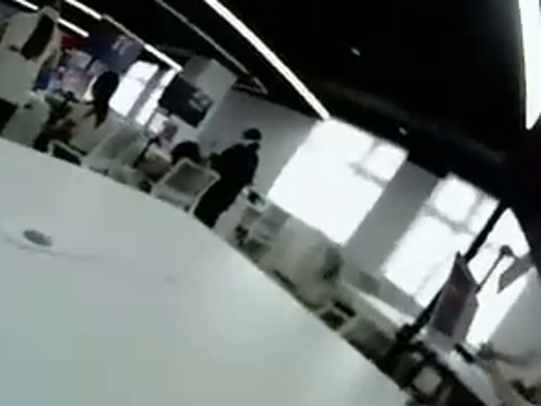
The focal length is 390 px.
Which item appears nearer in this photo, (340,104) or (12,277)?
(12,277)

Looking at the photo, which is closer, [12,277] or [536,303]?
[12,277]

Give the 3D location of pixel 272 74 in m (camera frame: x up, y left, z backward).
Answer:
(2.108, -0.029, -6.125)

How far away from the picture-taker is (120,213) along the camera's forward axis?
0.767 metres

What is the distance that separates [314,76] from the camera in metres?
5.104

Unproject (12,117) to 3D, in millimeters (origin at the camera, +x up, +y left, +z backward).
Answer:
(751, 1821, -2346)

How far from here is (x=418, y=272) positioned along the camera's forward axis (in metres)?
4.372

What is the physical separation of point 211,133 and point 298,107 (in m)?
1.611

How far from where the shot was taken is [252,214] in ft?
15.289

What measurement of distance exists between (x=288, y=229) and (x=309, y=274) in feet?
2.034

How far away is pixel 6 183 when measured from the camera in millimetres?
529

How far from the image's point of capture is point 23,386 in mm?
197

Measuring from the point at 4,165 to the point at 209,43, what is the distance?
5.771 metres

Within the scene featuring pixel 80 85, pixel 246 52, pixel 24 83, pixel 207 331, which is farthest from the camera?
pixel 246 52

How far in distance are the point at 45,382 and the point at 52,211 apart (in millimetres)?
391

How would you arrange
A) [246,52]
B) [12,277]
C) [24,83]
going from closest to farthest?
[12,277] < [24,83] < [246,52]

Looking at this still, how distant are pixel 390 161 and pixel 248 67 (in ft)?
8.618

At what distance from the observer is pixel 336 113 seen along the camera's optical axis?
577.1cm

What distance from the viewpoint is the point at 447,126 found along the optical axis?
400.6 centimetres

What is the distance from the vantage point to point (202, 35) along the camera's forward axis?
5503mm

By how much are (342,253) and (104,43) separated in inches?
144.60

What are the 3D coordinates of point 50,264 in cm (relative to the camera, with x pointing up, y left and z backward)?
(-5.5, 24.4, -38.2)

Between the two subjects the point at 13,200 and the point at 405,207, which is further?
the point at 405,207
